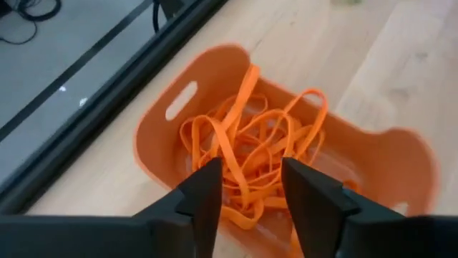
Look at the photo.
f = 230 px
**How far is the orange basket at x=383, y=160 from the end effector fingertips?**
3.8 inches

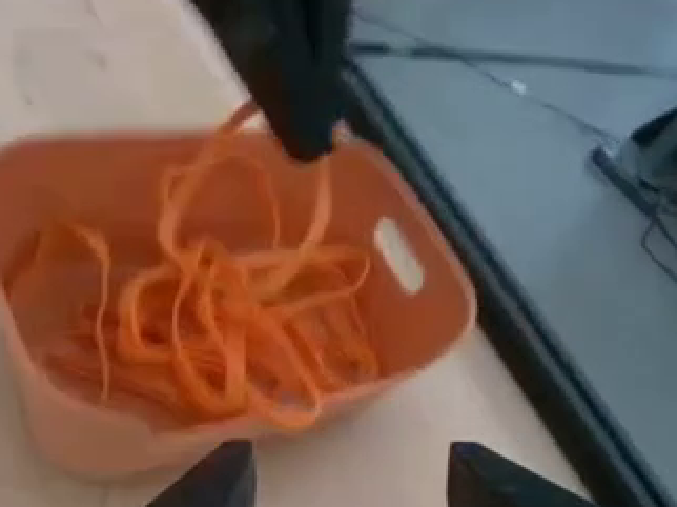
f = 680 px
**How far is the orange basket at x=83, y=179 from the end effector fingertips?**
6.1 inches

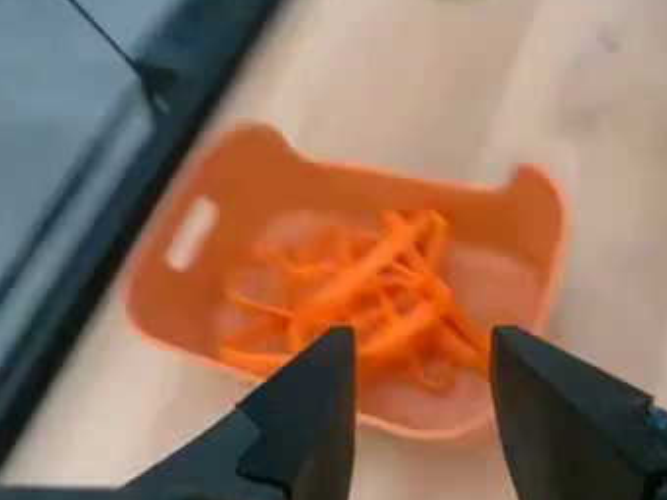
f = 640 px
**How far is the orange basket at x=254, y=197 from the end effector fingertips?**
7.6 inches

